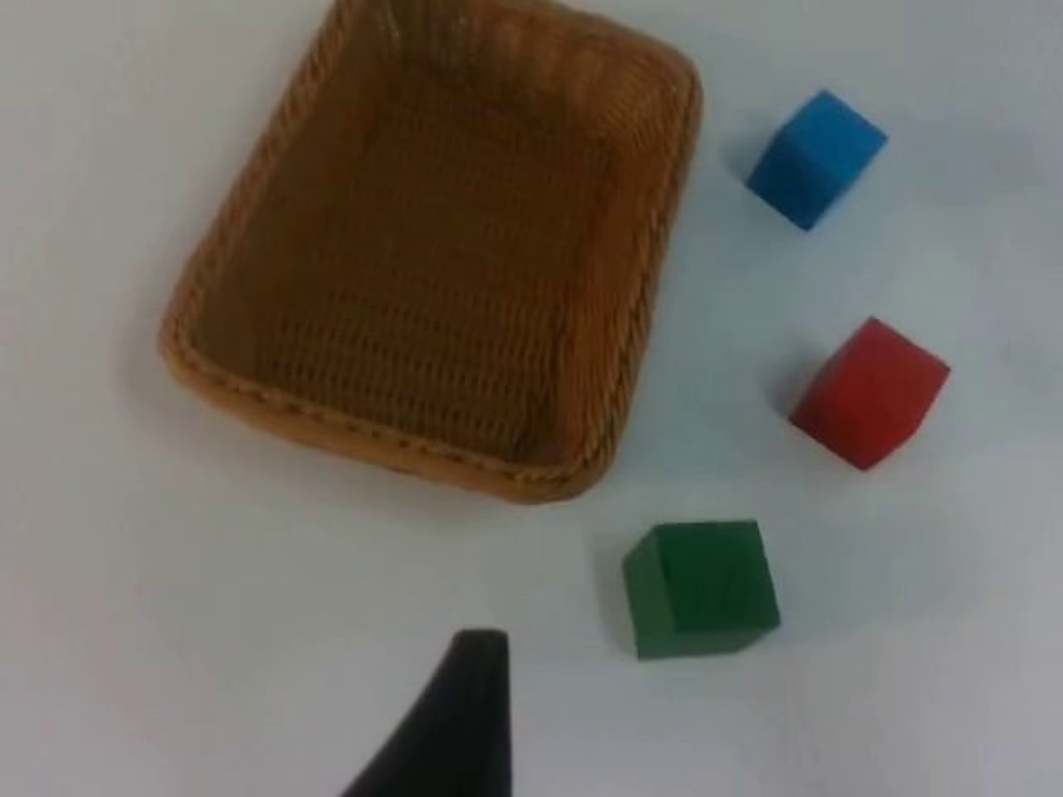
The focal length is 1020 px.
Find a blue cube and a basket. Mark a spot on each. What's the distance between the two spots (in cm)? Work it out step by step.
Blue cube: pixel (821, 150), depth ≈ 56.3 cm
Basket: pixel (416, 291), depth ≈ 50.7 cm
Gap in the image plane ≈ 23.2 cm
Depth gap = 56.3 - 50.7 = 5.6 cm
Distance = √(gap in the image plane² + depth gap²) = √(23.2² + 5.6²) = 23.9 cm
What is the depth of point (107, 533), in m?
0.43
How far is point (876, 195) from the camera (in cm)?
62.9
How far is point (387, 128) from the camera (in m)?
0.55
